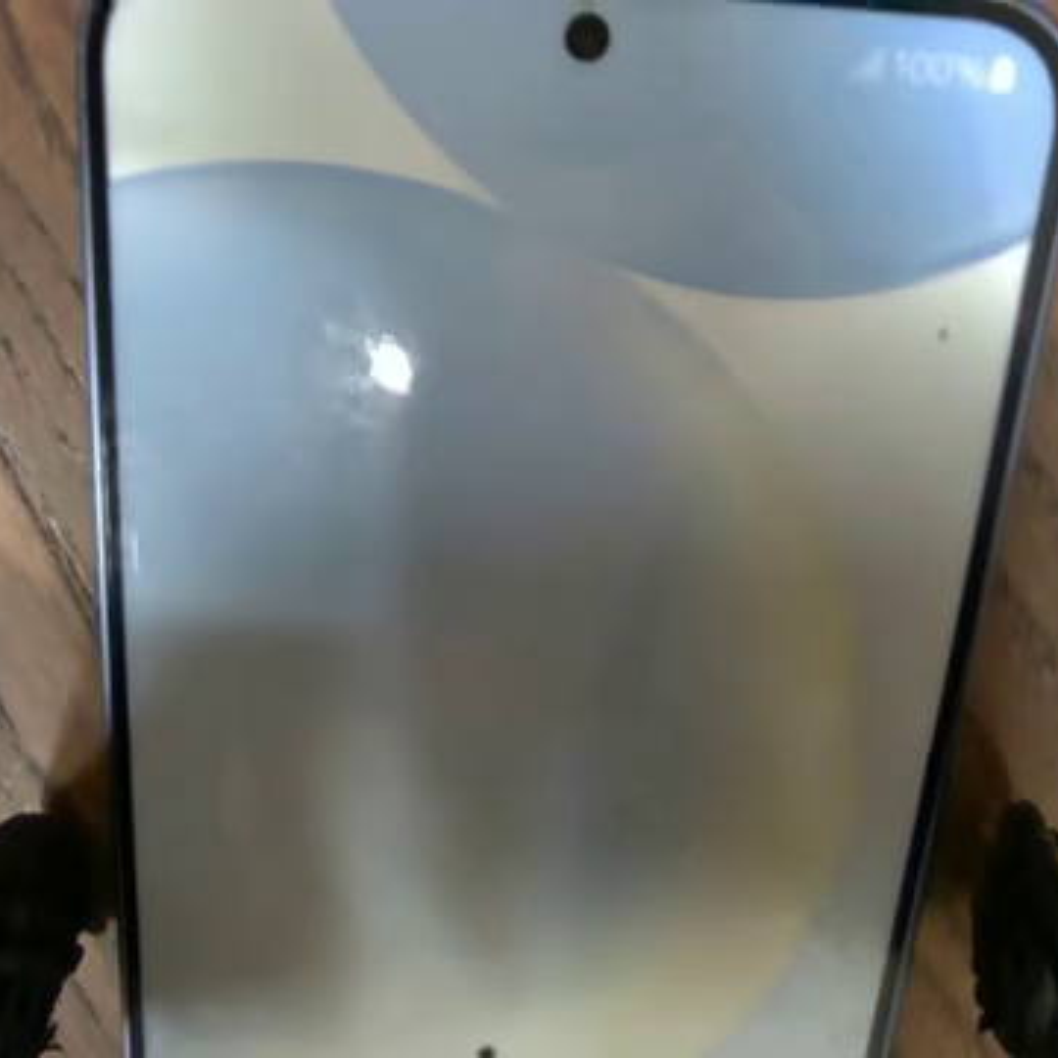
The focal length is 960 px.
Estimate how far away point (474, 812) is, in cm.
9.3
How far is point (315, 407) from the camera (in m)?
0.08
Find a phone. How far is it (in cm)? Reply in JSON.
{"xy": [568, 268], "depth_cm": 8.0}
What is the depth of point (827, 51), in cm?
7.7
